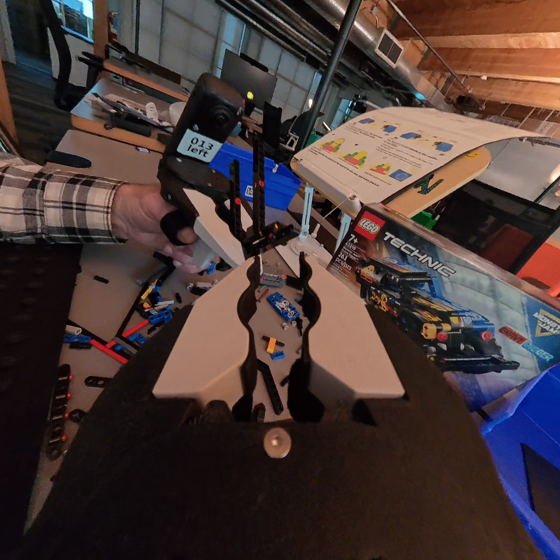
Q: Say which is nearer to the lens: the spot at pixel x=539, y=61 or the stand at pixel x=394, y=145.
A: stand at pixel x=394, y=145
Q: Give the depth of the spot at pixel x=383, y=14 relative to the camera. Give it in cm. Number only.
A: 480.8
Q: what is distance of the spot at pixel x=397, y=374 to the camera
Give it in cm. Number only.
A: 6.8
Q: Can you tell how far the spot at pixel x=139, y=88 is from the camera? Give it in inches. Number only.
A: 61.1
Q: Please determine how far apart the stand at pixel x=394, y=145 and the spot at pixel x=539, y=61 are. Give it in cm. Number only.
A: 641.8
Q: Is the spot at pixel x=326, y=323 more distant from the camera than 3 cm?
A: Yes.
